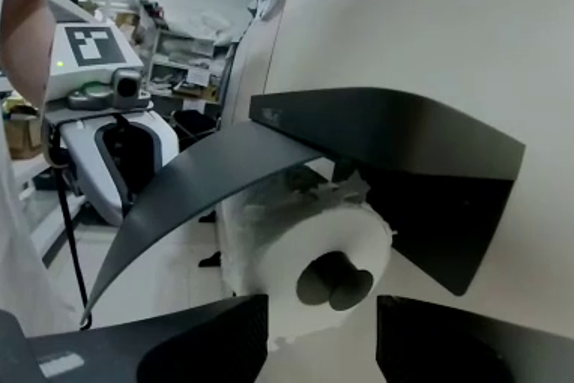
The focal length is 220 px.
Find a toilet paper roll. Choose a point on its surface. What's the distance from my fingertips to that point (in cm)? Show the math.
Where the fingertips would meet: at (308, 295), depth ~ 10.7 cm
Toilet paper roll: at (304, 241), depth ~ 10.2 cm
Ahead = object depth - fingertip depth = 10.2 - 10.7 = -0.5 cm
Right of the fingertips ~ -0.1 cm
Down from the fingertips ~ -2.9 cm
Straight-line distance = sqrt(ahead**2 + right**2 + down**2) = sqrt((-0.5)**2 + (-0.1)**2 + (-2.9)**2) = 2.9 cm
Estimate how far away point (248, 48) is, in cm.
129.3
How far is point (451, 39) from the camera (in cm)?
13.5
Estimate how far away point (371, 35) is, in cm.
21.4
